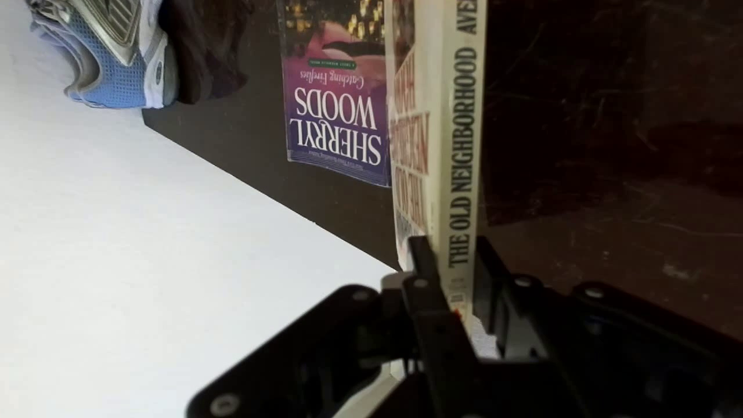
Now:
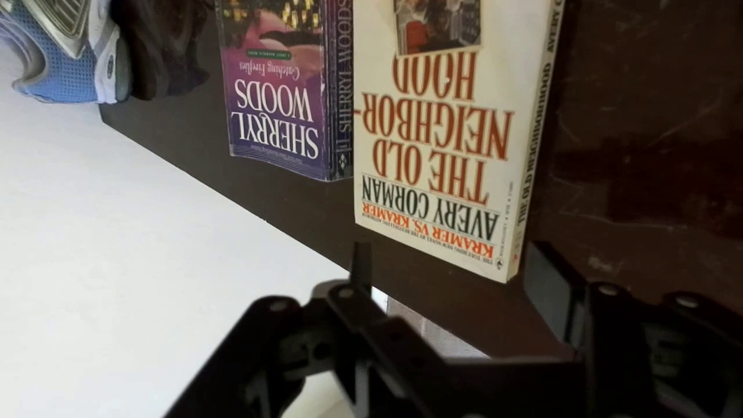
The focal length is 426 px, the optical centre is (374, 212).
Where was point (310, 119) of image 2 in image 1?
[373, 127]
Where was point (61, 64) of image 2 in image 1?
[114, 72]
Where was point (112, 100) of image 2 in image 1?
[160, 105]
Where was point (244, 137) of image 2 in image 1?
[301, 143]
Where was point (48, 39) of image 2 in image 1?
[102, 48]
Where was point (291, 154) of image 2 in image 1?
[351, 160]
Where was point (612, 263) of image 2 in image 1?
[691, 271]
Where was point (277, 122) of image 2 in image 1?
[338, 129]
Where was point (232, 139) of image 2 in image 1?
[290, 144]
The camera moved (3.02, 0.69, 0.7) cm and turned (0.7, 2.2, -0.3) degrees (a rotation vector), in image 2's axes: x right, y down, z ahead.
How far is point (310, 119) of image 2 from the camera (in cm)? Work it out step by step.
Match in image 1: (373, 127)
Lens distortion: small
Corrected for the turn = (373, 127) rotated by (-0.7, -2.2, 0.3) degrees = (357, 132)
Parallax in x = 357 - 310 = 47 px
Pixels from centre = 357 - 374 = -17 px
Depth = (focal length * move right - pixels from centre * move ahead) / parallax = (426 * 3.02 - (-17) * 0.7) / 47 = (1286.52 - (-11.9)) / 47 = 1298.42 / 47 = 27.6 cm
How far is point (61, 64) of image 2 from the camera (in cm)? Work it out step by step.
Match in image 1: (114, 72)
Lens distortion: small
Corrected for the turn = (114, 72) rotated by (-0.7, -2.2, 0.3) degrees = (93, 73)
Parallax in x = 93 - 61 = 32 px
Pixels from centre = 93 - 374 = -281 px
Depth = (focal length * move right - pixels from centre * move ahead) / parallax = (426 * 3.02 - (-281) * 0.7) / 32 = (1286.52 - (-196.7)) / 32 = 1483.22 / 32 = 46.4 cm
